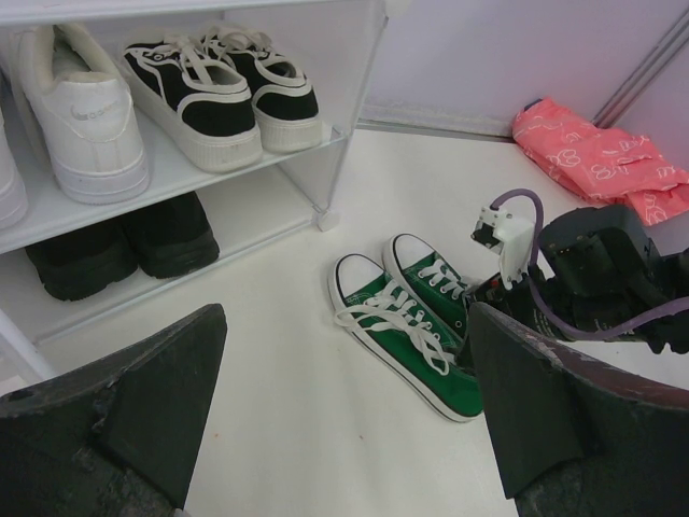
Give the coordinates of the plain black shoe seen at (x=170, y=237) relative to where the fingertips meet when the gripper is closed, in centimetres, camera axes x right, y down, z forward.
(-19.5, -4.1, 30.9)
